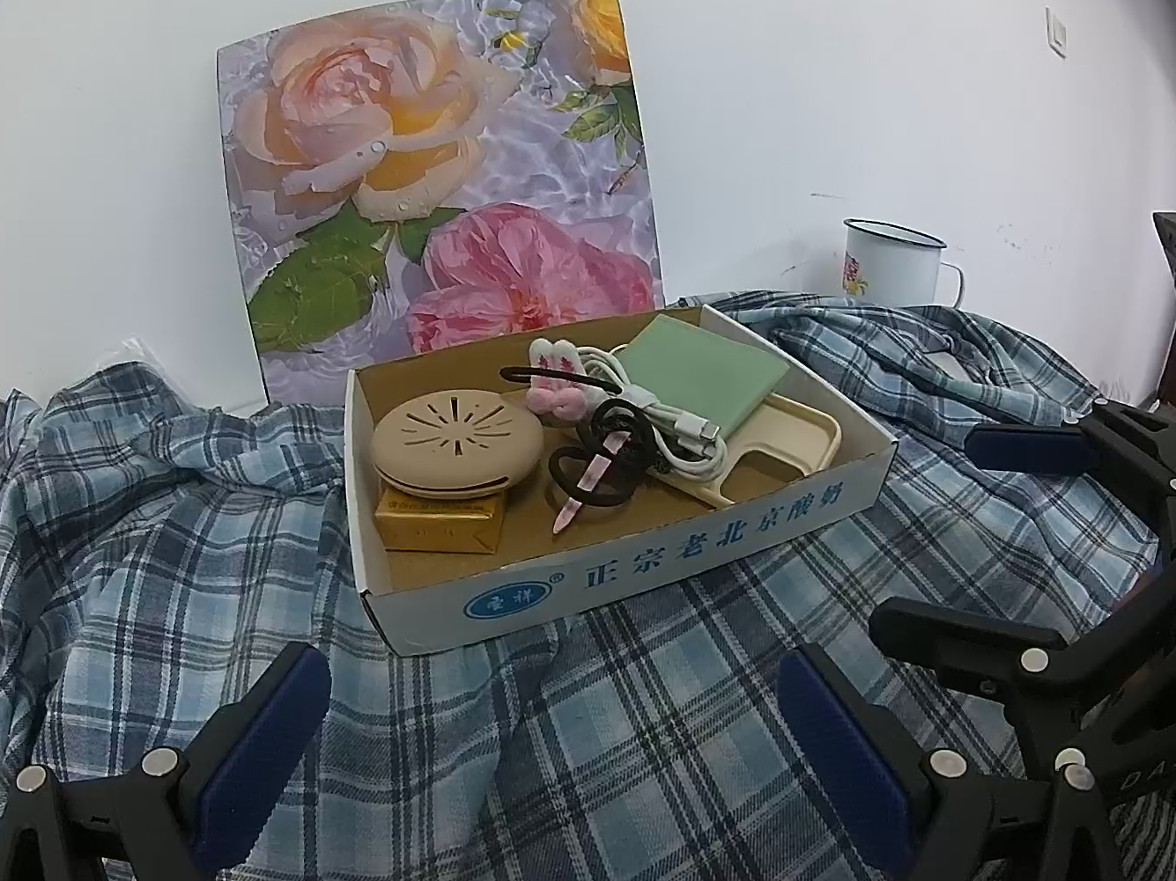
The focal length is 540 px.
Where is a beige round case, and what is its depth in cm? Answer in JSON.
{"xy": [454, 442], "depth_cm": 23.7}
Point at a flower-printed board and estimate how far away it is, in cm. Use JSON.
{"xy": [440, 168], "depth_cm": 31.0}
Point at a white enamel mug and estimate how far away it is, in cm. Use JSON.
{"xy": [890, 263], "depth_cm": 38.3}
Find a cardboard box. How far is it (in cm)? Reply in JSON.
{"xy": [430, 601], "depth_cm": 17.4}
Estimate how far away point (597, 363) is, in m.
0.292
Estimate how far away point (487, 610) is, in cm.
18.5
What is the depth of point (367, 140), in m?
0.290
